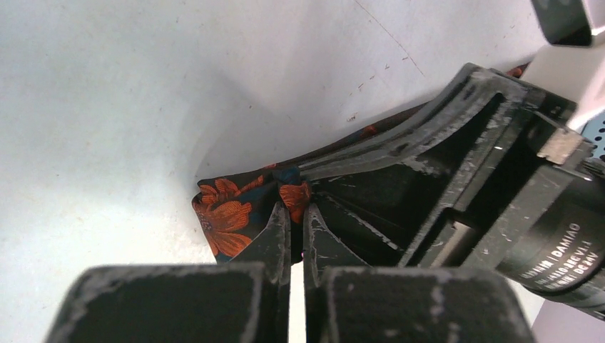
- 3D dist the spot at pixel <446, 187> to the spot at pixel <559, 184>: 3.3 cm.
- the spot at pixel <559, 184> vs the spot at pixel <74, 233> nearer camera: The spot at pixel <559, 184>.
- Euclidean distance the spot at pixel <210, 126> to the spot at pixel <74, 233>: 7.6 cm.
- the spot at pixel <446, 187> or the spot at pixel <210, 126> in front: The spot at pixel <446, 187>.
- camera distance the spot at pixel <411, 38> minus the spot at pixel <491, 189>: 10.6 cm.
